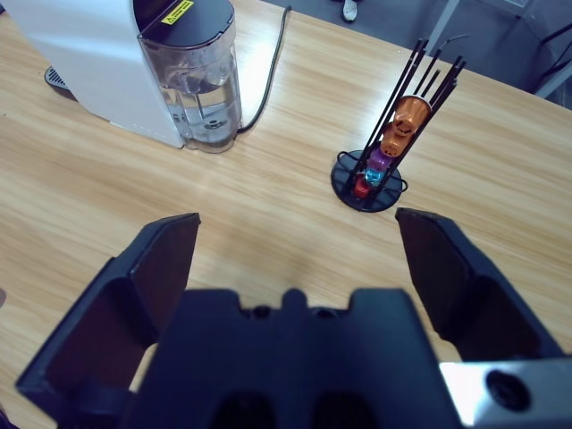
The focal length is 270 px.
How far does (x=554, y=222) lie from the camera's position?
42.4 cm

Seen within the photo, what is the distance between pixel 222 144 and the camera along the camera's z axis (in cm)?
39.9

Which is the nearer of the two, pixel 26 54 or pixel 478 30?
pixel 26 54

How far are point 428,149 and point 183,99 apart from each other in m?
0.390

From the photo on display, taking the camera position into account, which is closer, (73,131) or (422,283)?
(422,283)

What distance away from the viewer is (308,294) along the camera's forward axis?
0.344 metres

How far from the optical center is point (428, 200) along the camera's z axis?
41.6 cm

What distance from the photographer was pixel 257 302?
334 millimetres

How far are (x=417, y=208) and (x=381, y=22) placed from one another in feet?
6.803

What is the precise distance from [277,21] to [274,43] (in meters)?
0.071

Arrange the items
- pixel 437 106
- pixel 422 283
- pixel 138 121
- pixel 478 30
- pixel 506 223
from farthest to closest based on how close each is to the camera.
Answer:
pixel 478 30
pixel 506 223
pixel 138 121
pixel 437 106
pixel 422 283

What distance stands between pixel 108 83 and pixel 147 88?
0.064 m

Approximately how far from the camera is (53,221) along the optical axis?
0.346m

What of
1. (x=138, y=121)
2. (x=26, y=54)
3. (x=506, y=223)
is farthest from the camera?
(x=26, y=54)

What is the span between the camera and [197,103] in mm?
323

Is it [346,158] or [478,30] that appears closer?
[346,158]

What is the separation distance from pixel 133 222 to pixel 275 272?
0.202 meters

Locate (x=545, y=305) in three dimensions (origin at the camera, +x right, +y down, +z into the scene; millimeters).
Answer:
(358, 110, 367)

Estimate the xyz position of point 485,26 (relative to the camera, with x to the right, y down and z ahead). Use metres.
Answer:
(1.494, -1.560, 1.995)

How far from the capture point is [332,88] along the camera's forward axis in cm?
49.1

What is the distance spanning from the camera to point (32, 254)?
32.8cm

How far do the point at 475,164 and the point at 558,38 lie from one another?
264.0 centimetres

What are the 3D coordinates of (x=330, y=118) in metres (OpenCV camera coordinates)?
(0.065, -0.190, 0.463)
